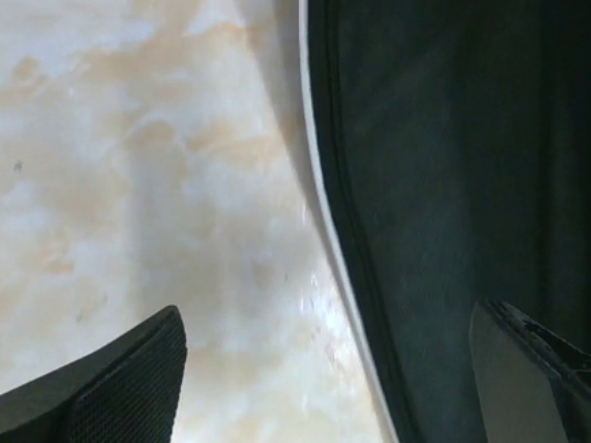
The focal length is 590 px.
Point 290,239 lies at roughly 19.2 centimetres from the camera.
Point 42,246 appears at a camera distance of 16.9 centimetres.
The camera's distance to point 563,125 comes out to 21.6 centimetres.
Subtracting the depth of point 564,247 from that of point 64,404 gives -13.8 centimetres.
